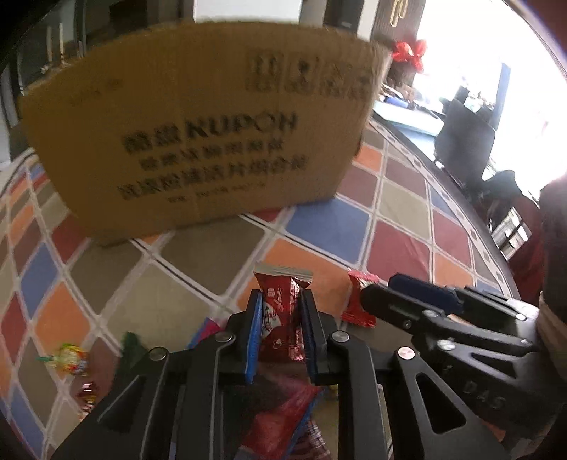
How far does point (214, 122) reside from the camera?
0.103m

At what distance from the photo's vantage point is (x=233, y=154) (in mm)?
126

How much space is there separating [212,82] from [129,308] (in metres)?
0.155

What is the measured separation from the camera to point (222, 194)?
0.501 feet

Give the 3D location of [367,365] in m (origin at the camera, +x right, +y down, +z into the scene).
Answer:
(0.030, 0.043, 0.062)

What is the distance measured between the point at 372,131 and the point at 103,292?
444 millimetres

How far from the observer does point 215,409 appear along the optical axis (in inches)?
1.85

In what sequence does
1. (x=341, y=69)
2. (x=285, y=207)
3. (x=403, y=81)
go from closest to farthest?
(x=341, y=69) < (x=285, y=207) < (x=403, y=81)

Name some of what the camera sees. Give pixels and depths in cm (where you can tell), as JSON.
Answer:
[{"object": "small candy", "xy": [87, 391]}, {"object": "long red snack bar", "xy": [280, 301], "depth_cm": 12.0}, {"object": "brown KUPOH cardboard box", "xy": [198, 142], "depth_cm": 11.0}, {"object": "lollipop", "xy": [69, 359]}]

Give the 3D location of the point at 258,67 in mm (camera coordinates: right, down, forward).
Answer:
(-11, -87, 83)

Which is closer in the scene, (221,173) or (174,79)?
(174,79)

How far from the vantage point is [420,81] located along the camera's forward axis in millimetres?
1801

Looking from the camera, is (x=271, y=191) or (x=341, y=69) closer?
(x=341, y=69)

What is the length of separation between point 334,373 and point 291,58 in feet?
0.467

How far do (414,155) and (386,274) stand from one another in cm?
27.3

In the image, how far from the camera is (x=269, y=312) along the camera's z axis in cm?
11.8

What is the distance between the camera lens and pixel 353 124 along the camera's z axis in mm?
132

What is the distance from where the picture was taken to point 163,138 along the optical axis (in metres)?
0.098
